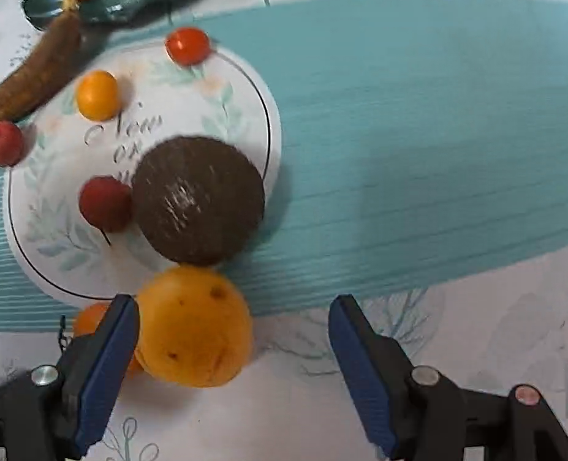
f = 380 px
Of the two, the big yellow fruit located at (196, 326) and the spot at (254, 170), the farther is the spot at (254, 170).
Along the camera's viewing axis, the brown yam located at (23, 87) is 215 millimeters out.
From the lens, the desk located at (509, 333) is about 174 millimeters away.
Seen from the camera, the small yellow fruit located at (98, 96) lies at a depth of 210 millimeters.
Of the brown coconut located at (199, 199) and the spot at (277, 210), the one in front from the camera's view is the brown coconut located at (199, 199).
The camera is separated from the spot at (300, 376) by 175 millimeters.
